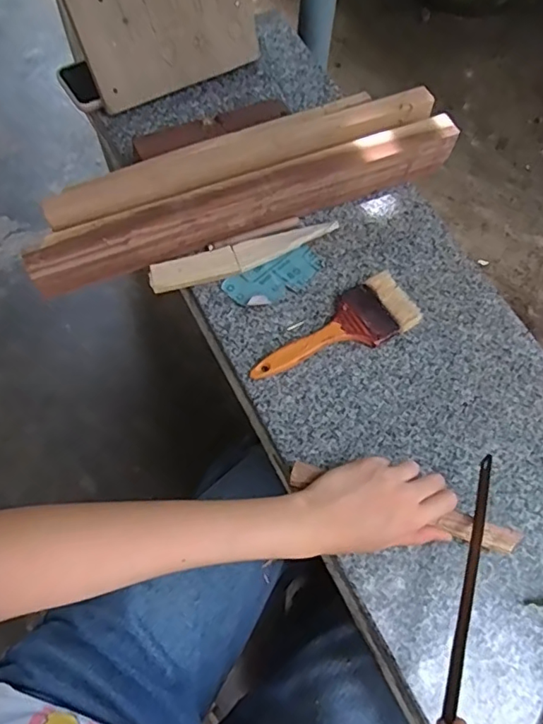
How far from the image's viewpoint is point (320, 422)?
51.1 centimetres

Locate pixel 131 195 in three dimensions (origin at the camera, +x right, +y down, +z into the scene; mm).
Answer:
(-143, -170, 541)

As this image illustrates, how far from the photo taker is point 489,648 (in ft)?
1.44

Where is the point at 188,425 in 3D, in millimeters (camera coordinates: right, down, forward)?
(-167, 127, 1060)

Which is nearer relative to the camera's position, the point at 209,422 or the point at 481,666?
the point at 481,666

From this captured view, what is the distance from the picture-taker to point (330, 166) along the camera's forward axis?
0.57 metres

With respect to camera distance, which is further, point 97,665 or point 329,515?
point 97,665

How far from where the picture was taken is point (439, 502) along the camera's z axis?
441mm

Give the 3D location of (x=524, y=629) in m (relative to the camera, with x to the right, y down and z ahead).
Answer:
(0.214, 0.226, 0.447)

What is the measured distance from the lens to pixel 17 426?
110.7 centimetres

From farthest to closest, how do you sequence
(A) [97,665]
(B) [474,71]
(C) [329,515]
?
(B) [474,71] > (A) [97,665] > (C) [329,515]

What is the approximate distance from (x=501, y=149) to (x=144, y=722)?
214.6 centimetres

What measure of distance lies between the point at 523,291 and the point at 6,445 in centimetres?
159.9

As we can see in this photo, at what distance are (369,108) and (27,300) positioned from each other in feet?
2.92

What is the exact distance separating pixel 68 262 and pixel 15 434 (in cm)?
72.3

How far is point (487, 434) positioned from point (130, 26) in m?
0.59

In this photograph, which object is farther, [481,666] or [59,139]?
[59,139]

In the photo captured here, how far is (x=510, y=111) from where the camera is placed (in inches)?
80.83

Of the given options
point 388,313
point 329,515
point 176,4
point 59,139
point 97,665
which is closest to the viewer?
point 329,515

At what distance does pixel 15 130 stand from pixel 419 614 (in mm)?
1511

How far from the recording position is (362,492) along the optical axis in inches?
16.79

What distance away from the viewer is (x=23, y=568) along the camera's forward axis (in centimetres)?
32.0

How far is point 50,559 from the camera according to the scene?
330 millimetres
